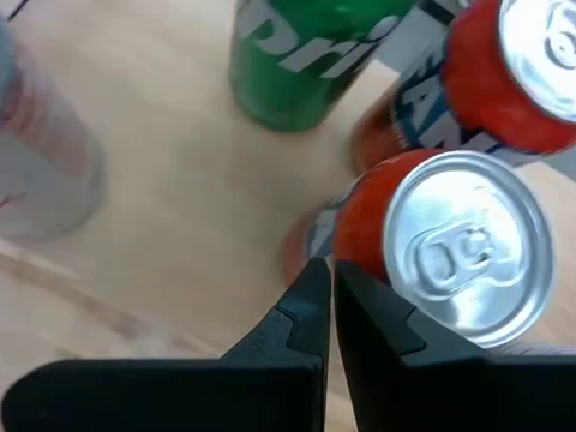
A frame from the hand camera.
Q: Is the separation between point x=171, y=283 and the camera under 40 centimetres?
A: yes
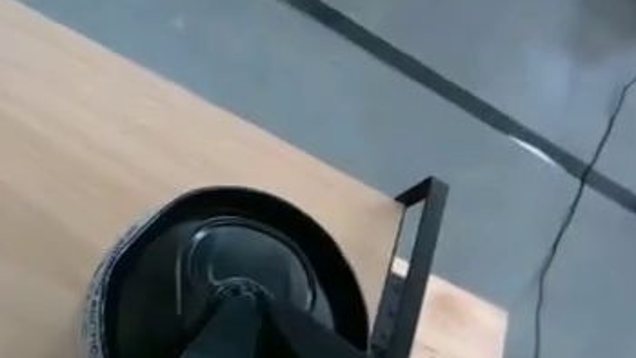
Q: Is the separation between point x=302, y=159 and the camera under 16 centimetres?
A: no
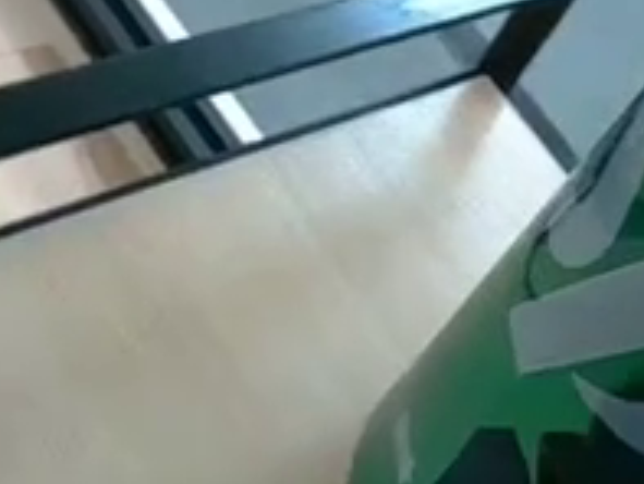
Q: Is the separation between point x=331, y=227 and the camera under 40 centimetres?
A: yes
